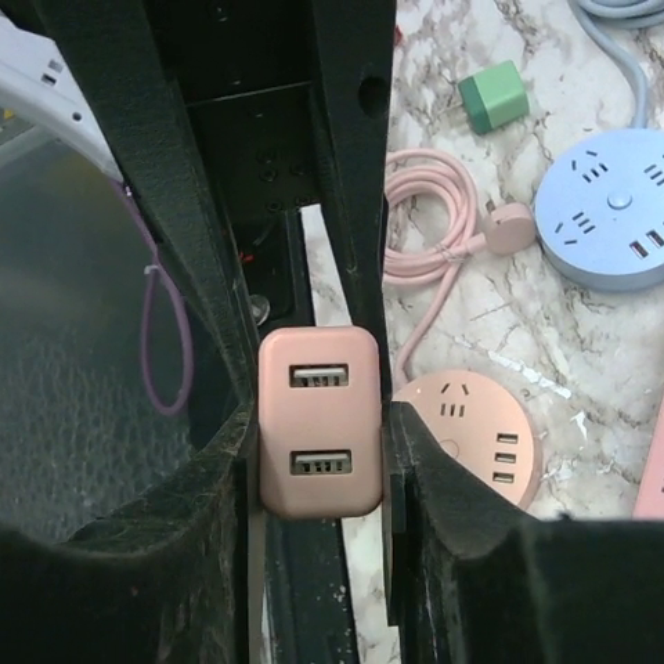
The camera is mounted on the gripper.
**Question:** To get the plug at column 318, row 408 sharp after focusing on the blue round socket hub, would the focus have to move farther out?
**Answer:** no

**Question:** If the photo were cut vertically halfway between the plug and the blue round socket hub, would the plug be on the left or right piece?
**Answer:** left

**Question:** With x growing to the right, is centre_x minus the blue round socket hub's x greater than zero?
**Answer:** no

**Question:** Suppose the length of the blue round socket hub minus the length of the plug came out below zero. Must something have gone wrong?
**Answer:** yes

**Question:** Which word should not go in the gap of 'in real life, the plug is ___ than the blue round socket hub', bigger or smaller?
**Answer:** bigger

